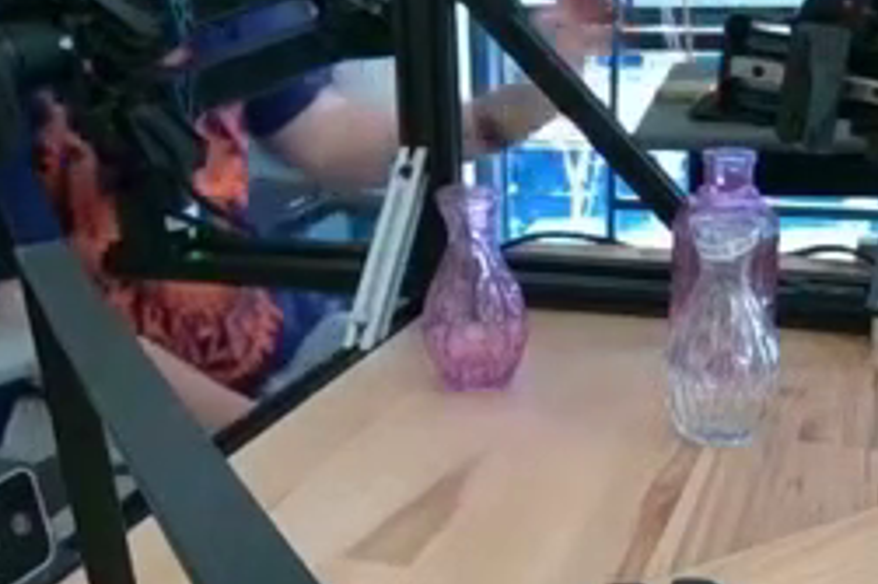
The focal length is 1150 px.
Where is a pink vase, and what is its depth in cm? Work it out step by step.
Position in the image: (477, 312)
Endpoints: (475, 187), (475, 389)
Size in pixels = 389 - 187 = 202 px
Physical size: about 11.3 cm
Distance = focal length * physical size / size in pixels = 1150 * 11.3 / 202 = 64.3 cm
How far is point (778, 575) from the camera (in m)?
0.376
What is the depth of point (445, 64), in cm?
75.1
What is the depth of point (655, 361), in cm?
69.6
